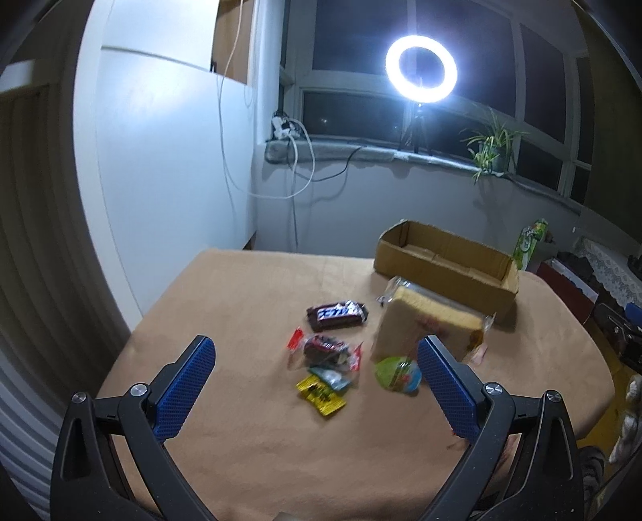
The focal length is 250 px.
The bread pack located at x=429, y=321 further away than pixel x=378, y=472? Yep.
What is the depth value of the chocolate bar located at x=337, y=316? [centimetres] About 30.8cm.
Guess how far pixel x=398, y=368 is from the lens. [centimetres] About 23.3cm.
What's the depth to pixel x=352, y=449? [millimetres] About 175mm.
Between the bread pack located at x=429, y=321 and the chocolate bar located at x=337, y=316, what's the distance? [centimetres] About 12.2cm.
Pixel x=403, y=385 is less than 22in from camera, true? Yep.
